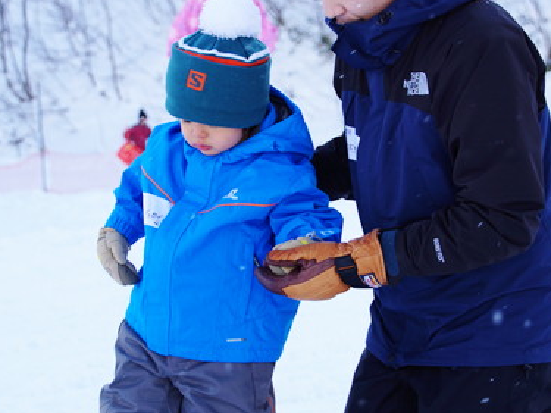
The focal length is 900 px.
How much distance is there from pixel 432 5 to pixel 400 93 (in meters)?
0.22

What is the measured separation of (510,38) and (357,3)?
0.38m

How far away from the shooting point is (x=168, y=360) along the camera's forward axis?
2.30 metres

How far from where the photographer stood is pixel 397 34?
210cm

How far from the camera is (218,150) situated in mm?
2316

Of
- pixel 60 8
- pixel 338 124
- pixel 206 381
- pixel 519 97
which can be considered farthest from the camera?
pixel 60 8

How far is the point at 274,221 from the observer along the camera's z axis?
228 cm

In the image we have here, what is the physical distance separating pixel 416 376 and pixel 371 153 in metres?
0.57

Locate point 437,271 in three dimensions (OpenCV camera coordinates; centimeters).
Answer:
(36, 14, 196)

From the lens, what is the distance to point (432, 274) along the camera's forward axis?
1.97 meters

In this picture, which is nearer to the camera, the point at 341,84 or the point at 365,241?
the point at 365,241

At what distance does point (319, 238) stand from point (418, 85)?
43 centimetres

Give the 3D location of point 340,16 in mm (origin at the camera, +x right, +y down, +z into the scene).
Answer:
(157, -458, 2178)

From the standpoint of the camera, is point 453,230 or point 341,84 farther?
point 341,84

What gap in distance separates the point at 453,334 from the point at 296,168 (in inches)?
22.8

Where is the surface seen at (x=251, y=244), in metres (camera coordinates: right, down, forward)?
(-0.06, 0.10, 2.30)

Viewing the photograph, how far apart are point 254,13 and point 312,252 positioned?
710 millimetres

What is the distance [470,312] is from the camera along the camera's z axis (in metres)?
2.11

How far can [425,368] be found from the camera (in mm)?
2234

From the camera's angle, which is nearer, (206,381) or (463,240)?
(463,240)

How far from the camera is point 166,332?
7.49 feet

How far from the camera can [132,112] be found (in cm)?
1469

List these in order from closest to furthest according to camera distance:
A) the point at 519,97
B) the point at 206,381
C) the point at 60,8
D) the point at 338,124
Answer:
the point at 519,97 < the point at 206,381 < the point at 338,124 < the point at 60,8
